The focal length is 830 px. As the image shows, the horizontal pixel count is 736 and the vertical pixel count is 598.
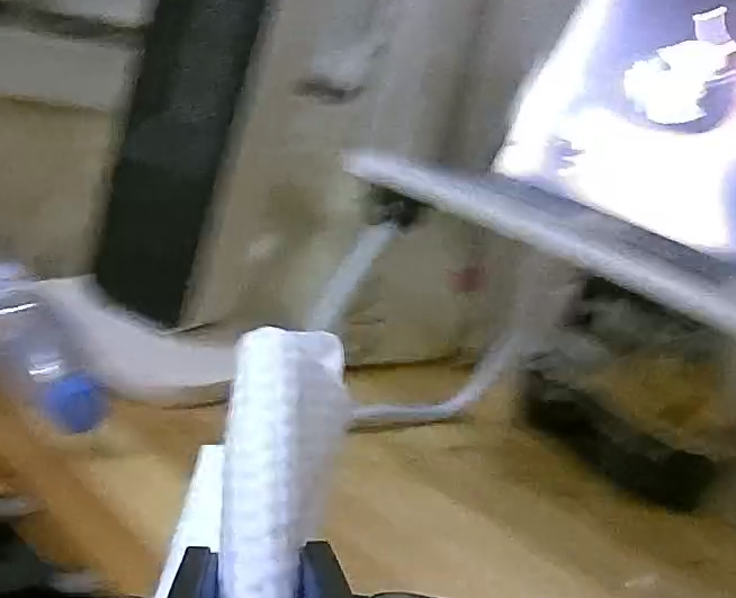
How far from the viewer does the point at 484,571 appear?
1.582 ft

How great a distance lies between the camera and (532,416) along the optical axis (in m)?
0.777

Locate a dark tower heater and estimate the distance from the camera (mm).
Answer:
(217, 47), 593 mm

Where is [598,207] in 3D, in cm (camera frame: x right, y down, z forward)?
(11.8, -4.7, 41.4)

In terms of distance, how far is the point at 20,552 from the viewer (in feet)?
0.572

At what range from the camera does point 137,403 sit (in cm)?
55.8

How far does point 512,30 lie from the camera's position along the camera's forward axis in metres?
0.849

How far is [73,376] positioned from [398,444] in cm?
27.8

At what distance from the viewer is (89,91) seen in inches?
28.22

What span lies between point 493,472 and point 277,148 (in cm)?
30.6

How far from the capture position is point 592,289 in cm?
73.8

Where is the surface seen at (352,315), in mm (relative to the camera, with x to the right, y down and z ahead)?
(-13, 15, 746)

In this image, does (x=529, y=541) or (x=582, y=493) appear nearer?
(x=529, y=541)

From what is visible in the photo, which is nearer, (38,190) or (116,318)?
(116,318)

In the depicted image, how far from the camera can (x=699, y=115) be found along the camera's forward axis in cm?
41.1

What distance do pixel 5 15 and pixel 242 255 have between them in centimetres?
29.2

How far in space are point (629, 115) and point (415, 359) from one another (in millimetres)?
462
